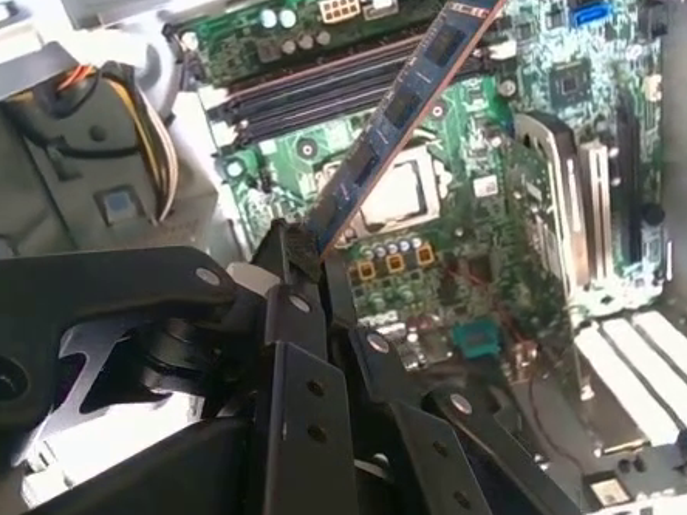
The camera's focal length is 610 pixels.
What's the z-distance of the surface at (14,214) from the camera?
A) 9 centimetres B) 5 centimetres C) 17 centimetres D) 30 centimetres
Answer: D
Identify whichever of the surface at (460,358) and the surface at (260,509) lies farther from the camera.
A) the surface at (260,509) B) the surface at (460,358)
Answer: B
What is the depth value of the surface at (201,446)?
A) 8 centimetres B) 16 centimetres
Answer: A
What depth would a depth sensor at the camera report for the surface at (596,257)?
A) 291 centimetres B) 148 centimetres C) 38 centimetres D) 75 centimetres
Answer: C
